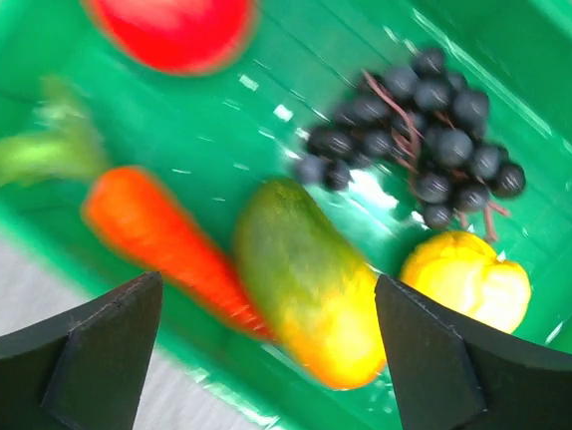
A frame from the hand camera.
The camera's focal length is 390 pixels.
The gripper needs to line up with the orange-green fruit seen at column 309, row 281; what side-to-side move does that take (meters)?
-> right by 0.020 meters
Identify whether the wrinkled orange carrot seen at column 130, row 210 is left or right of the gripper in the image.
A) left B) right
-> A
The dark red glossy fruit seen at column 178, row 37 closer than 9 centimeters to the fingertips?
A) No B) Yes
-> A
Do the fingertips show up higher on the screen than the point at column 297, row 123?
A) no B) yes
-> A
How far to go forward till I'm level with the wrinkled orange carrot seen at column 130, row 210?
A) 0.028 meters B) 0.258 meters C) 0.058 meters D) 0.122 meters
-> C
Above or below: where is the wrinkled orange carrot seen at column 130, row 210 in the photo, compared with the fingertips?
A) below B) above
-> B
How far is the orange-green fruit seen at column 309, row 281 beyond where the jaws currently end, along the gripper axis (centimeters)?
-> 2.7 centimeters
